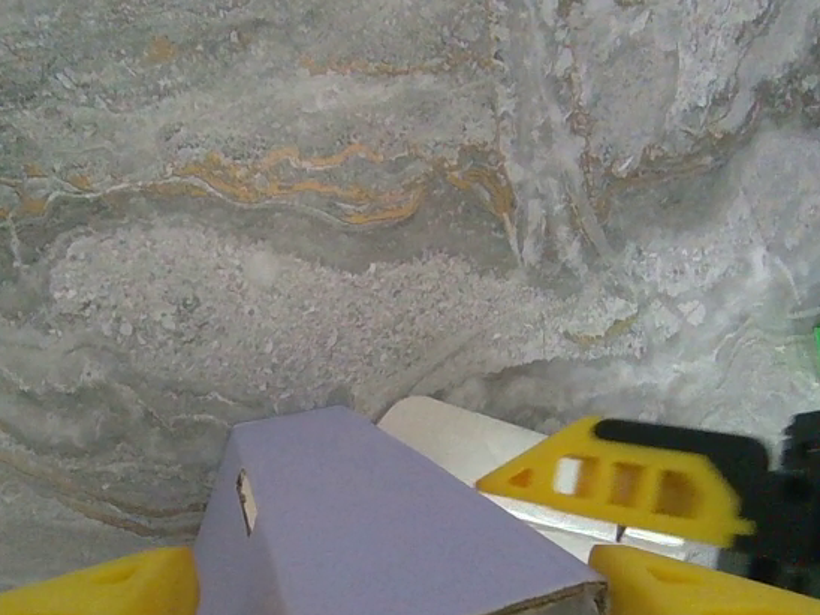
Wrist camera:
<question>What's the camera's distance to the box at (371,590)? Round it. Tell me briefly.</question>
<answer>Around 3 inches.</answer>
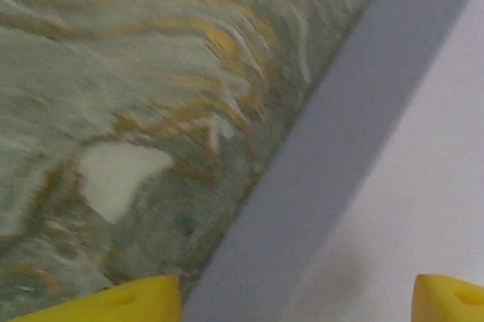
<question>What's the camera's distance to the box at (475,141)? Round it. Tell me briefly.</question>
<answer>Around 4 inches.</answer>
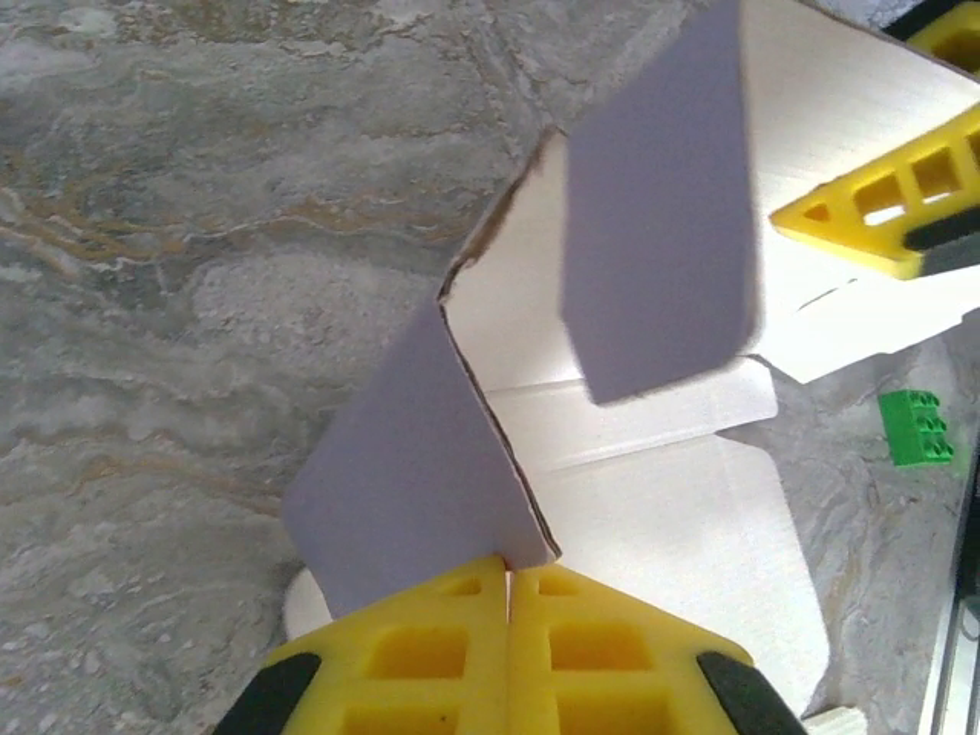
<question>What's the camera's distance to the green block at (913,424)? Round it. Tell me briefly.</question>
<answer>Around 15 inches.</answer>
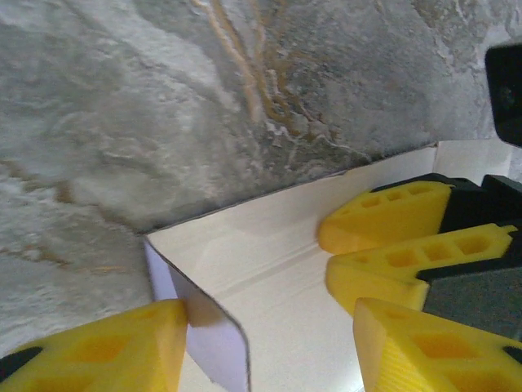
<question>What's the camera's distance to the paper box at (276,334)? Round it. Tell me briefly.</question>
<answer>Around 7 inches.</answer>
